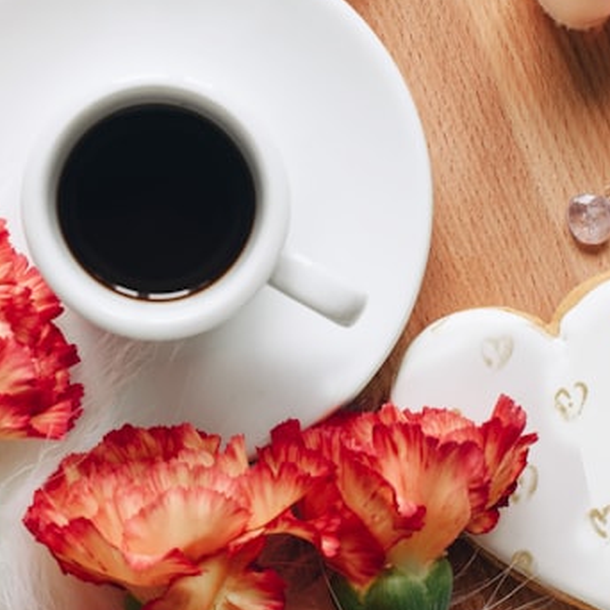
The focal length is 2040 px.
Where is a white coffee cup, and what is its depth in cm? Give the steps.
Position in the image: (166, 214)
Edge pixels: (31, 154), (362, 304)
Span in the image = sqrt((362 - 31)^2 + (304 - 154)^2) = 363 px
Physical span: about 8.5 cm
Depth = focal length * physical span / span in the image = 2040 * 8.5 / 363 = 47.8 cm
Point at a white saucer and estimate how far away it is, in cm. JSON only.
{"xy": [230, 50], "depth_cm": 49.3}
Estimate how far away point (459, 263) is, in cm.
51.8
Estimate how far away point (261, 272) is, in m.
0.459
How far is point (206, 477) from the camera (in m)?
0.445
